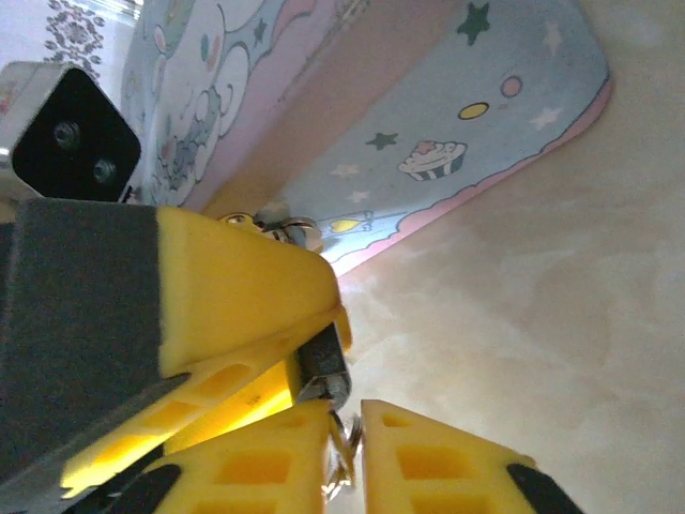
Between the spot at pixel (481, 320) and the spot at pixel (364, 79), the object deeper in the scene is the spot at pixel (481, 320).
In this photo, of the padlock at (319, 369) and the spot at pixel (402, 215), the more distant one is the spot at pixel (402, 215).
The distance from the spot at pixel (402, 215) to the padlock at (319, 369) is 5.9 centimeters.
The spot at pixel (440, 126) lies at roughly 9.0 centimeters from the camera.
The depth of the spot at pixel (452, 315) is 13.4 centimeters.
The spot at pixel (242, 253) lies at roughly 8.6 centimeters from the camera.
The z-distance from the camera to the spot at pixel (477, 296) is 12.7 centimeters.
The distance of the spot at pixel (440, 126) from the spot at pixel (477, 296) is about 5.8 centimeters.
